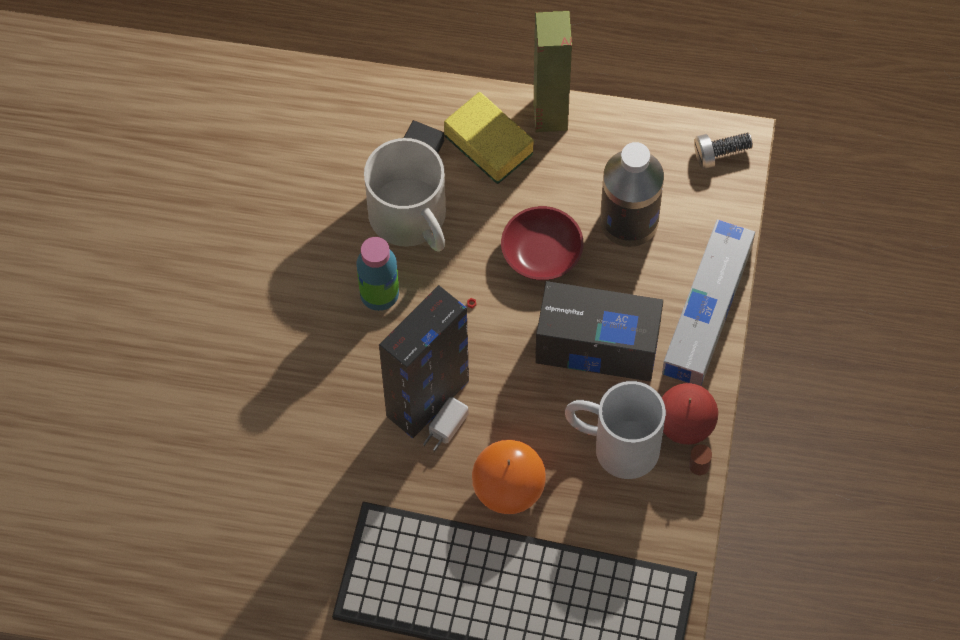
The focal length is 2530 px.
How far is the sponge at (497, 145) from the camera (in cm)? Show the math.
Real size ≈ 9.3 cm
Edges: (458, 110), (519, 165)
Size in pixels = √((519 - 458)² + (165 - 110)²) = 82 px
Depth = focal length × real size / size in pixels = 2530 × 9.3 / 82 = 286.9 cm
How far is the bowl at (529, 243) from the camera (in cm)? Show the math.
Real size ≈ 9.0 cm
Edges: (501, 243), (583, 243)
Size in pixels = 583 - 501 = 82 px
Depth = focal length × real size / size in pixels = 2530 × 9.0 / 82 = 277.7 cm
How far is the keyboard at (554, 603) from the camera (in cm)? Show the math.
Real size ≈ 35.7 cm
Edges: (347, 560), (684, 631)
Size in pixels = √((684 - 347)² + (631 - 560)²) = 344 px
Depth = focal length × real size / size in pixels = 2530 × 35.7 / 344 = 262.6 cm
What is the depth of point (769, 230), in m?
3.821
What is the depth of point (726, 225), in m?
2.771
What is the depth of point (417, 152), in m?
2.777
